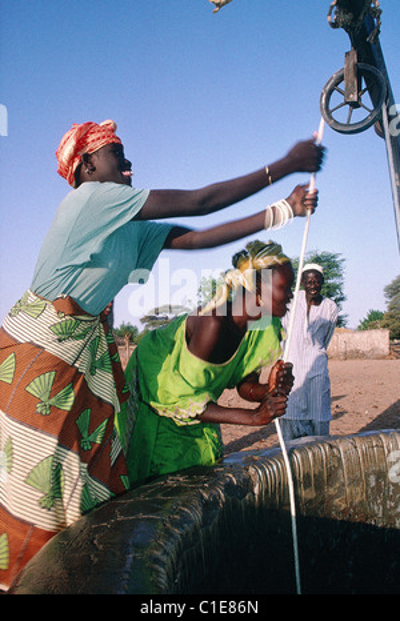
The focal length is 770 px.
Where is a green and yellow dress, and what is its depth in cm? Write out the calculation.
Location: (183, 397)
Edges: (127, 464), (264, 317)
Size in pixels = √((264 − 127)² + (464 − 317)²) = 201 px
True size ≈ 70.1 cm
Distance from the camera = focal length × true size ÷ size in pixels = 770 × 70.1 ÷ 201 = 268.5 cm
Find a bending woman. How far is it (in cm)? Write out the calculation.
Location: (208, 369)
Edges: (131, 484), (288, 260)
Size in pixels = √((288 − 131)² + (484 − 260)²) = 274 px
True size ≈ 94.8 cm
Distance from the camera = focal length × true size ÷ size in pixels = 770 × 94.8 ÷ 274 = 266.4 cm
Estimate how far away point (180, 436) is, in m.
2.686
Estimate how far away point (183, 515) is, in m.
2.041
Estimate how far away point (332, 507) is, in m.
2.519
